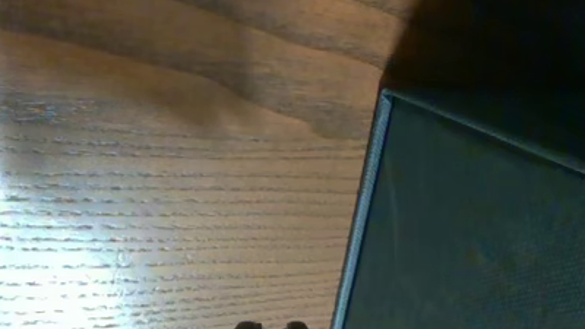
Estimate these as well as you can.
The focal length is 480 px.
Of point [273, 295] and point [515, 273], point [273, 295] is lower.
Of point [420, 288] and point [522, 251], point [420, 288] is lower.
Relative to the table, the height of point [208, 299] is 0 millimetres.
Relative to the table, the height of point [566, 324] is 71 millimetres.
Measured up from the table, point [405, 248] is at 26 millimetres.
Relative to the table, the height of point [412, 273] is 31 millimetres.
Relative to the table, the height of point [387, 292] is 23 millimetres.
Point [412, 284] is 32 millimetres above the table.
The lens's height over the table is 112 millimetres.
